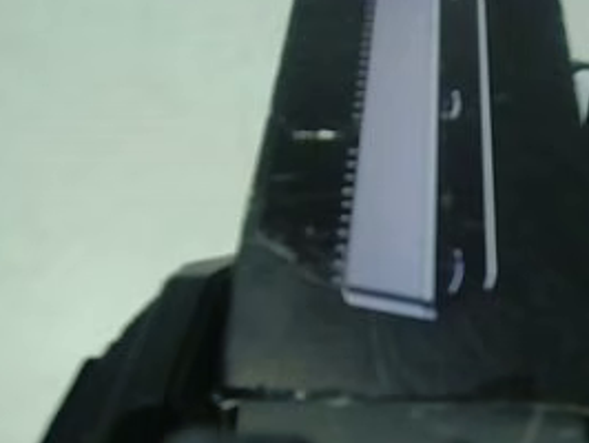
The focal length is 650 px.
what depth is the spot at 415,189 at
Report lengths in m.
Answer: approximately 0.098 m
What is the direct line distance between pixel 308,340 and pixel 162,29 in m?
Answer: approximately 0.214 m
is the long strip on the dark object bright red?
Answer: no, it's pale lavender-grey
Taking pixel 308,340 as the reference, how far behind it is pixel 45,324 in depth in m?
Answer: approximately 0.118 m
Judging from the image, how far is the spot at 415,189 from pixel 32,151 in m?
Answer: approximately 0.178 m
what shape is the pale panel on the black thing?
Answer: long, narrow rectangle
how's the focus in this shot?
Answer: It's soft and blurry, with fine detail smeared.
